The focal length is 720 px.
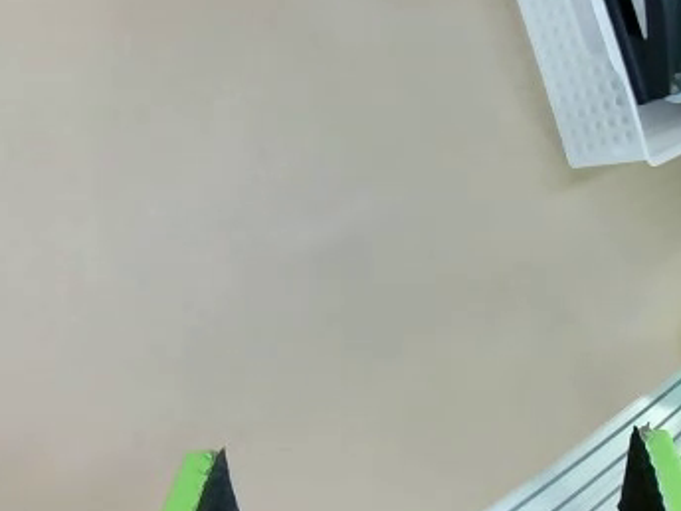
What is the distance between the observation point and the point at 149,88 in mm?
343

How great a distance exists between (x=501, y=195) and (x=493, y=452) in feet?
0.544

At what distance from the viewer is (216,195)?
35.8cm

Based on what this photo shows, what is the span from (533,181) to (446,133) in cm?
7.9

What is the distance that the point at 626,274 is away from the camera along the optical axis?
521 millimetres

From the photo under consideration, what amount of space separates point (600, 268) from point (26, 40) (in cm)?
40.9

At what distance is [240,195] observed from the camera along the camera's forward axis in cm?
36.4

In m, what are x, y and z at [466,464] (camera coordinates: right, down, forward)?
(0.076, 0.128, 0.424)

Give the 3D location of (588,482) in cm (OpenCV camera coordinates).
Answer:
(25.2, 23.3, 68.1)

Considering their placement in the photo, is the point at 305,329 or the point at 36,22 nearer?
the point at 36,22

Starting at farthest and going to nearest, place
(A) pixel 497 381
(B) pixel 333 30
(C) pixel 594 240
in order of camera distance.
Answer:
1. (C) pixel 594 240
2. (A) pixel 497 381
3. (B) pixel 333 30

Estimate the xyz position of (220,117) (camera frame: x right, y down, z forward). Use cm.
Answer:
(-6.2, -7.1, 36.2)

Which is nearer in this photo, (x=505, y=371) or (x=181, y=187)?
(x=181, y=187)

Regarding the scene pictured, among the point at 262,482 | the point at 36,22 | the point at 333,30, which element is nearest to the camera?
the point at 36,22

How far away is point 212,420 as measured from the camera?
13.60 inches

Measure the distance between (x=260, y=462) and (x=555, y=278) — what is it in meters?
0.243

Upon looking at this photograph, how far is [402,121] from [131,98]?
16.3 centimetres

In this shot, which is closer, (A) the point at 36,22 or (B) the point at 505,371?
(A) the point at 36,22

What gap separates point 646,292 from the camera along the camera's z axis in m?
0.534

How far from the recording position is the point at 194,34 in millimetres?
358

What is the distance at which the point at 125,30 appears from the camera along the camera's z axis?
1.109 ft

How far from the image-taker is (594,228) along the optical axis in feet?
1.662

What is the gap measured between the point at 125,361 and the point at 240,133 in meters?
0.130
